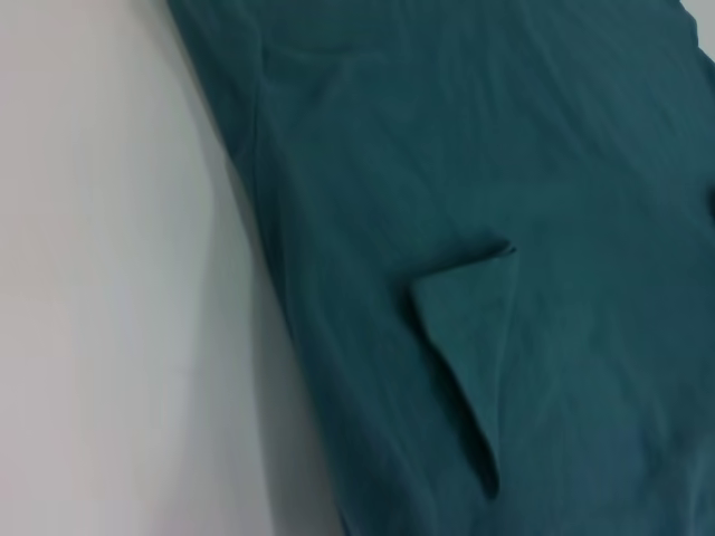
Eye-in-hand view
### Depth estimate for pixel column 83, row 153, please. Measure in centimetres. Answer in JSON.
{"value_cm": 21.6}

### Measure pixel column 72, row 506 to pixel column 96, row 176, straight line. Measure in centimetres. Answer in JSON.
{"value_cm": 9.9}

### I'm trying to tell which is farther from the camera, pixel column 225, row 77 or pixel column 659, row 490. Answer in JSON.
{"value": "pixel column 659, row 490"}

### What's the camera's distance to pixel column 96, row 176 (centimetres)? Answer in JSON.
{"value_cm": 21.6}

